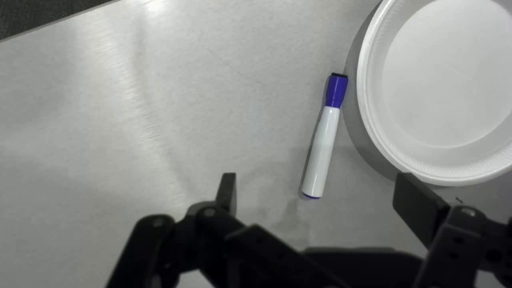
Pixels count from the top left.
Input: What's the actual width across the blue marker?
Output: Roughly 2.0 centimeters.
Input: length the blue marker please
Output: Roughly 12.7 centimeters.
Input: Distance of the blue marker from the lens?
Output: Roughly 30.4 centimeters.
